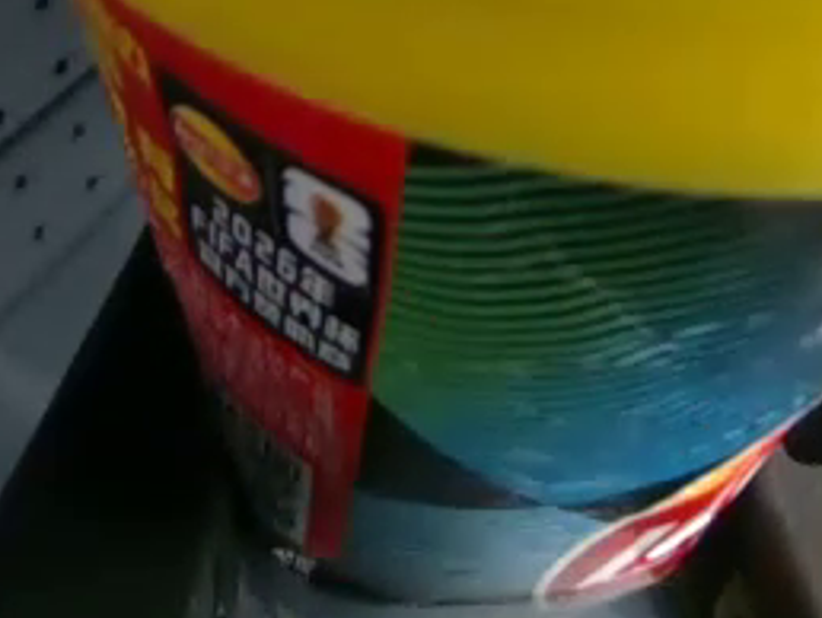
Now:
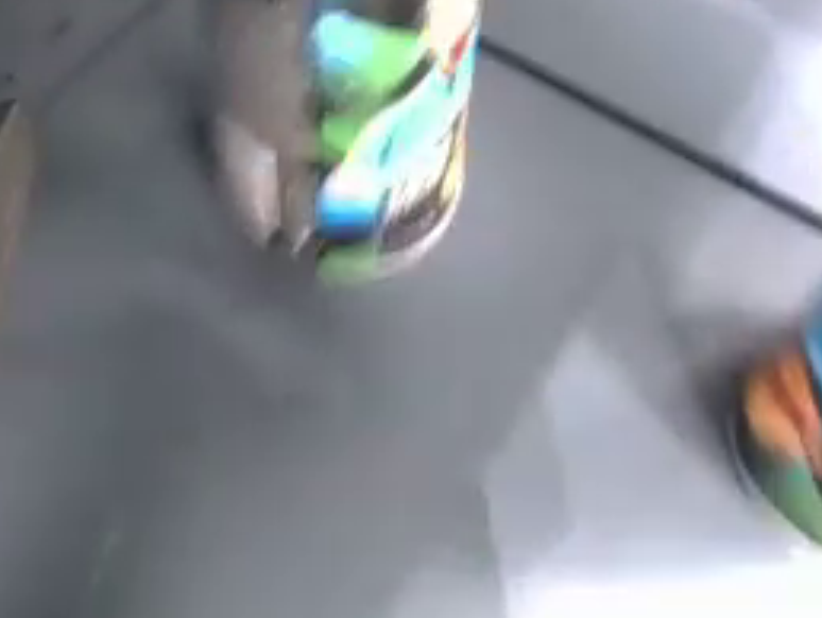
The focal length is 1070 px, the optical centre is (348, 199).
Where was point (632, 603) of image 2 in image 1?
out of view
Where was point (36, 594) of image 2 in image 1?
out of view
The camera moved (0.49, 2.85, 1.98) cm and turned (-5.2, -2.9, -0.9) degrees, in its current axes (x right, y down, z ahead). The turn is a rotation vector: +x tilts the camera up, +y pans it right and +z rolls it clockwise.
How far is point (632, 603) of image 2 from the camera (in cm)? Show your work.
Same point in image 1: out of view, so can't triangulate
Depth ≈ 23.7 cm
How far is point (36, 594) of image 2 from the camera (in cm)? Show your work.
Same point in image 1: out of view, so can't triangulate
Depth ≈ 23.6 cm
